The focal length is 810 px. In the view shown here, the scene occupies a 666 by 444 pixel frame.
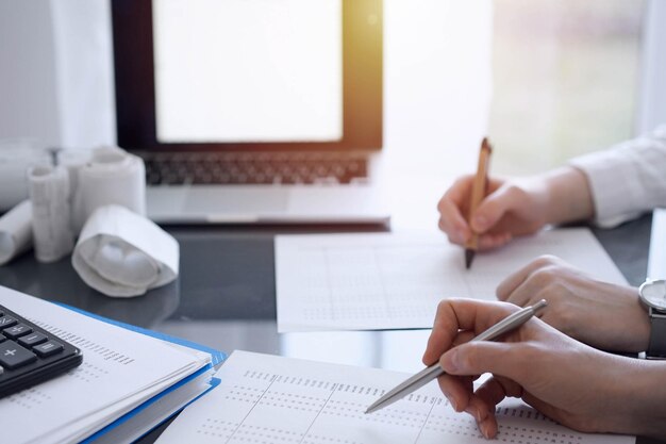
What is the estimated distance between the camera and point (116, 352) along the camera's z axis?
0.67 meters

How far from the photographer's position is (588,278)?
795 mm

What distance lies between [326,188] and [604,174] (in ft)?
1.30

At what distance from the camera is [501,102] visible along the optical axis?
2410 millimetres

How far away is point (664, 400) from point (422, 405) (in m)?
0.18

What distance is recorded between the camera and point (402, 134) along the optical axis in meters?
1.79

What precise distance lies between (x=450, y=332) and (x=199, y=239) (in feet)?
1.66

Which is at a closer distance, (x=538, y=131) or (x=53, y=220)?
(x=53, y=220)

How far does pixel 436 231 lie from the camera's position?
1.10 m

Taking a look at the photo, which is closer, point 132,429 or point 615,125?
point 132,429

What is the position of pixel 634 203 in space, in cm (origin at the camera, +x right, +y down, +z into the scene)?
(42, -2, 112)

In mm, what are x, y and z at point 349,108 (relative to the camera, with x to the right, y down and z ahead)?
(24, -168, 1200)

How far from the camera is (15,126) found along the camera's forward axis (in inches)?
49.7

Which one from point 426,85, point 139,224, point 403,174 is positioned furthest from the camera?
point 426,85

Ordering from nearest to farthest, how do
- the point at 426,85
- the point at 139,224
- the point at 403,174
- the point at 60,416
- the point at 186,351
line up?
the point at 60,416 < the point at 186,351 < the point at 139,224 < the point at 403,174 < the point at 426,85

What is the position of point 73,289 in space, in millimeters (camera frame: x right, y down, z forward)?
(-290, 75, 909)

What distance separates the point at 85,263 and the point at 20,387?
32 centimetres

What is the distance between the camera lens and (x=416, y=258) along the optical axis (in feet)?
3.27

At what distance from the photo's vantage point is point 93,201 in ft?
3.26

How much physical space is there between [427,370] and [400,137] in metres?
1.21

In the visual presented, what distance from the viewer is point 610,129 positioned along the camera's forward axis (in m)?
2.50

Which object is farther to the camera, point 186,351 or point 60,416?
point 186,351

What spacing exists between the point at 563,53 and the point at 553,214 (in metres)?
1.49
